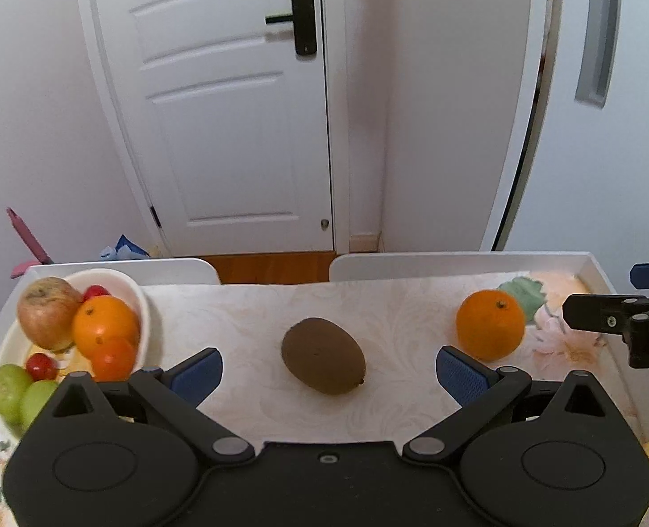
Looking at this photo, what's the depth of the point at (140,364), in m? Tell me briefly. Answer: I'd estimate 0.215 metres.
How far is the point at (309,334) from me, looking through this camera, in m? Tell me briefly. Answer: I'd say 0.231 metres.
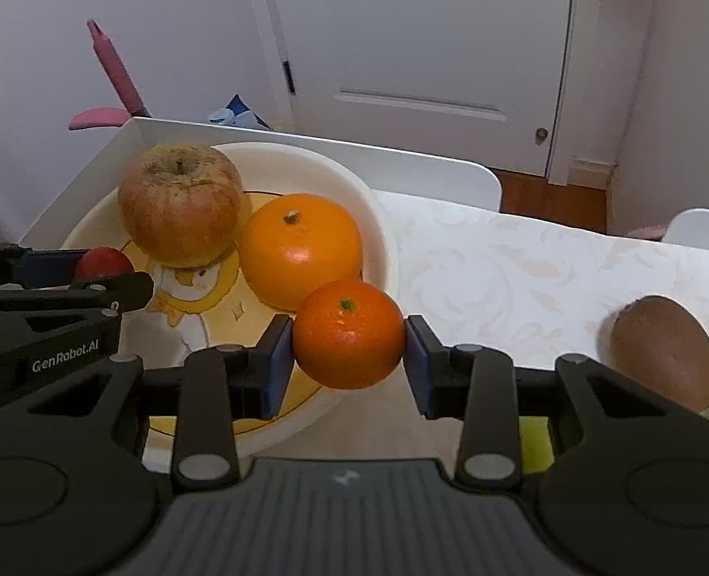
Looking at this photo, what's the depth of the point at (346,100), in m? Tell me briefly. Answer: I'd estimate 1.323 metres.
How far is the point at (693,466) from me, looking through this camera, in m? Tell me briefly. Answer: I'd say 0.053 metres.
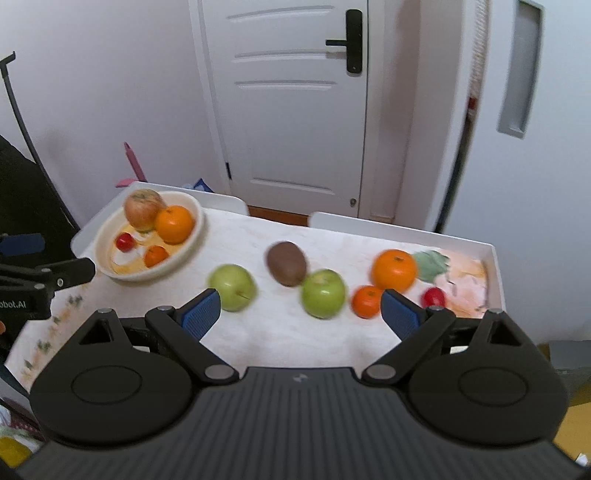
Looking at this photo, what's the depth of the point at (454,235), in m? Tell me briefly. Answer: I'd estimate 0.422 metres.
How far is the point at (93,199) from me, looking through this camera, in m? Tell me briefly. Answer: I'd say 0.803 metres.
